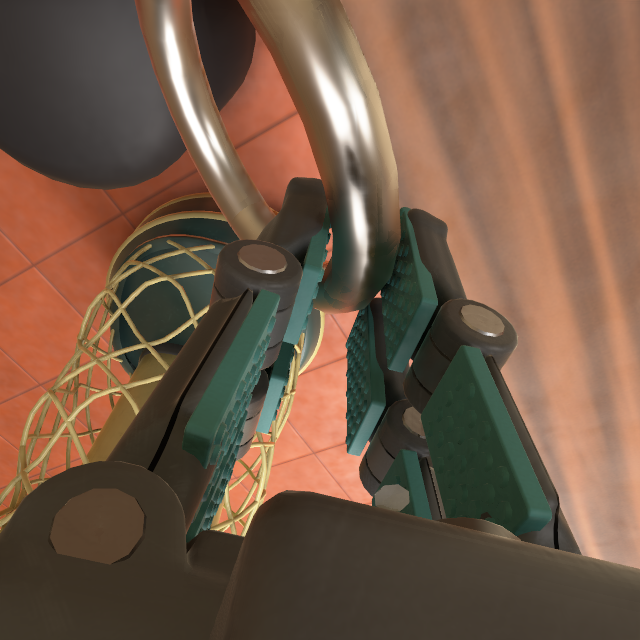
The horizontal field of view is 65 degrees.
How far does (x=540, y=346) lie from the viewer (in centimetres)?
33.1

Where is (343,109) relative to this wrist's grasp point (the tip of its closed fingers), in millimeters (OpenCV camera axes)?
(-1, -34, -45)

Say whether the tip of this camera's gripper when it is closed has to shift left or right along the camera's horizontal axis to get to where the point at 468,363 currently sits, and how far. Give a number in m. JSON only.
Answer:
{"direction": "right", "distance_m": 0.020}

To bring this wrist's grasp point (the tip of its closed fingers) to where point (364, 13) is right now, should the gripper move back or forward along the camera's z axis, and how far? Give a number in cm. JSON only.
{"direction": "forward", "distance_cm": 9.6}

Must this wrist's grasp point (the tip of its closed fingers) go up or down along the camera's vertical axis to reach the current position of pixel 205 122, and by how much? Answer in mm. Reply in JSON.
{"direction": "up", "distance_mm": 64}

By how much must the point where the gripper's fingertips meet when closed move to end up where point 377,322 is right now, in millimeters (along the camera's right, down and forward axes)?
(11, 5, 6)

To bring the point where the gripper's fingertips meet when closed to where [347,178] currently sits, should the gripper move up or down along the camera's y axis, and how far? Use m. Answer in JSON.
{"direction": "up", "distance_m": 0.024}

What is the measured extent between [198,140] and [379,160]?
10.0 centimetres

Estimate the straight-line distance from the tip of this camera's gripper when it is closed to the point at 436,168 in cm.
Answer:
16.5

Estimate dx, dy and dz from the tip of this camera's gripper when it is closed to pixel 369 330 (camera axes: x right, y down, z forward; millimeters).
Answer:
(8, 7, 4)

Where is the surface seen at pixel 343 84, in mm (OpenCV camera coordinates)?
(4, -42, 90)

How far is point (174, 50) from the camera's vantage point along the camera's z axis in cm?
15.5

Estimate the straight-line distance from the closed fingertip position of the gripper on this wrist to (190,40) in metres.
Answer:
0.10

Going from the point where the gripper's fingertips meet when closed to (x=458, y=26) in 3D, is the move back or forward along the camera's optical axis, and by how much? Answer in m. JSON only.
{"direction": "forward", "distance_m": 0.096}

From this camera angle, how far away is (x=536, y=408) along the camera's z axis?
36.2cm

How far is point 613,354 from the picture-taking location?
0.33m

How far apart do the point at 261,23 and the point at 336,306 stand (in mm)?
71

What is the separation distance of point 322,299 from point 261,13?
2.89 inches

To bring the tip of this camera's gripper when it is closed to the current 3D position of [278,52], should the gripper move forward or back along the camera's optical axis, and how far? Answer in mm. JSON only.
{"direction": "back", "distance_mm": 44}

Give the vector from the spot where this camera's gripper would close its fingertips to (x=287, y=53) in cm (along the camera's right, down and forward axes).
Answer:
(-1.1, -4.4, -4.6)
